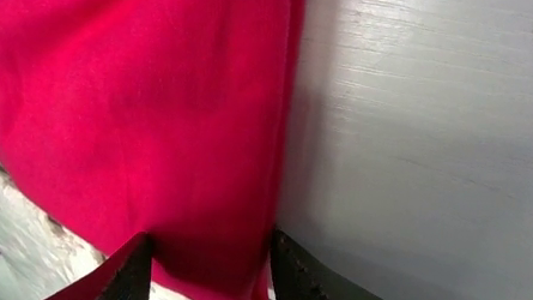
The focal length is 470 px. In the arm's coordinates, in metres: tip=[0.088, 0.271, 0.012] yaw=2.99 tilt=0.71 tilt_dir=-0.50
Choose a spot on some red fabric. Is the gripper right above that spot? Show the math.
Red fabric: pixel (116, 24)
Spot straight below the gripper: (213, 235)
Error right in the picture ≈ -0.027 m
Error up in the picture ≈ 0.064 m
Picture right, in the arm's axes = (cos(yaw), sin(yaw)) = (cos(2.99), sin(2.99)) = (-0.989, 0.151)
Picture up, in the arm's axes = (-sin(yaw), cos(yaw)) = (-0.151, -0.989)
Move = error right × picture right + error up × picture up = -0.027 × (-0.989, 0.151) + 0.064 × (-0.151, -0.989) = (0.017, -0.067) m
Target = tip + move = (0.088, 0.271) + (0.017, -0.067) = (0.105, 0.204) m
Length of the move = √(0.017² + (-0.067)²) = 0.069 m
Lined up (within 0.02 m)? 0.069 ≥ 0.02, so no
